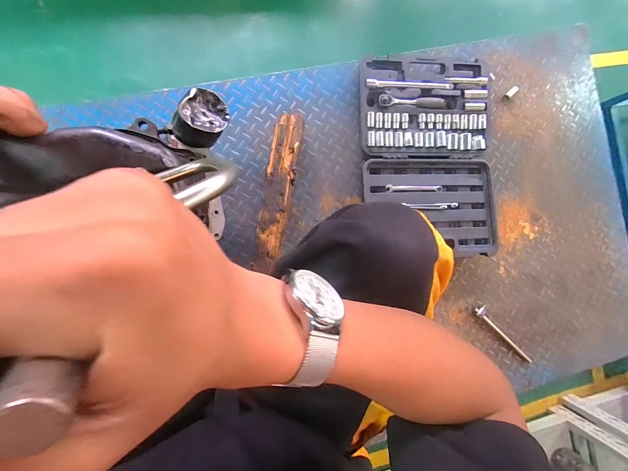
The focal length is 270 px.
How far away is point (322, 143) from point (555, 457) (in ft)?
6.226

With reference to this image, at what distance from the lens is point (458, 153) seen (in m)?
0.752

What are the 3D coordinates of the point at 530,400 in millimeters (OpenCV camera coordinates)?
(1277, 974, 1588)

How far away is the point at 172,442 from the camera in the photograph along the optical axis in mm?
291

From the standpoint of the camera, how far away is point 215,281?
0.306ft

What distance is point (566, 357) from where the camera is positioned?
818 millimetres

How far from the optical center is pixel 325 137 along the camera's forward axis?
756 mm

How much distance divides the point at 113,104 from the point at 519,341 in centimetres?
131.0

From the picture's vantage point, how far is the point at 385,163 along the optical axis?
0.731 metres

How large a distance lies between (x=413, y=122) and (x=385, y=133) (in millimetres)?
91

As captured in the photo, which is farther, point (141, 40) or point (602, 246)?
point (141, 40)

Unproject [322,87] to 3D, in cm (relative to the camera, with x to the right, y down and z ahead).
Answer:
(2.5, -41.2, 74.8)

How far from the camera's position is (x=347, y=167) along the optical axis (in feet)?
2.497

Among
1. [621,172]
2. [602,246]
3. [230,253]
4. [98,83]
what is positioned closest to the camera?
[230,253]

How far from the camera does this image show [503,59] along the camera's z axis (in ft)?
2.602

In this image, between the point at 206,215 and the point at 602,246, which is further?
the point at 602,246

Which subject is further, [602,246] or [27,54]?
[27,54]

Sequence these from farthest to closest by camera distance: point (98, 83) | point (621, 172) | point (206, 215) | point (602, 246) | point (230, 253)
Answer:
point (98, 83)
point (621, 172)
point (602, 246)
point (230, 253)
point (206, 215)

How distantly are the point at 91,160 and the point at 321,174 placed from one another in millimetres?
510

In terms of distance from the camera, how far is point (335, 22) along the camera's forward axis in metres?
1.450

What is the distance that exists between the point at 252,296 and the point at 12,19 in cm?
213.3

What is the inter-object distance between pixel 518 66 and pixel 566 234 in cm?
52.8

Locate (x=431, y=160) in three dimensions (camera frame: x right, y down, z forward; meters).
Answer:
(0.330, -0.209, 0.751)
